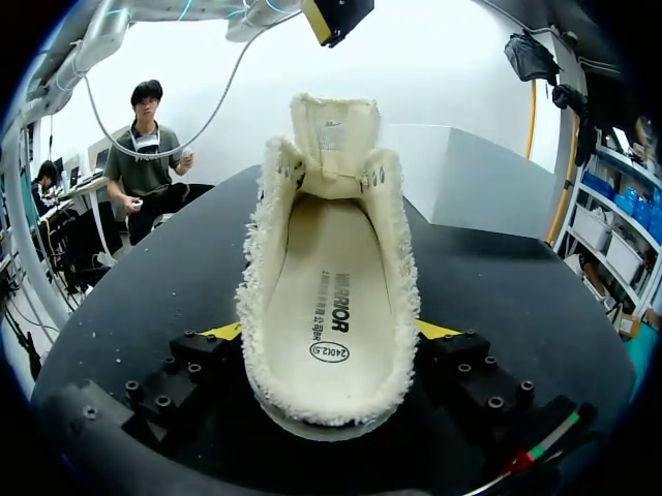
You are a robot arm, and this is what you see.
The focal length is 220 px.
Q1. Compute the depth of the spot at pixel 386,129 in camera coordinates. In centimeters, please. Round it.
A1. 50 cm

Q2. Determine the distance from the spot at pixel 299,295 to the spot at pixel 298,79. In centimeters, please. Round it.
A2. 153 cm

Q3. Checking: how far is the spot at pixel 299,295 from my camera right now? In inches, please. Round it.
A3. 4 in

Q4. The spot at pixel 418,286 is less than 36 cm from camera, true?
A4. Yes

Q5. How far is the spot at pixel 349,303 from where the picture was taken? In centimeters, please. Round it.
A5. 11 cm

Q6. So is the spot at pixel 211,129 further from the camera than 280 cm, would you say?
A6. No

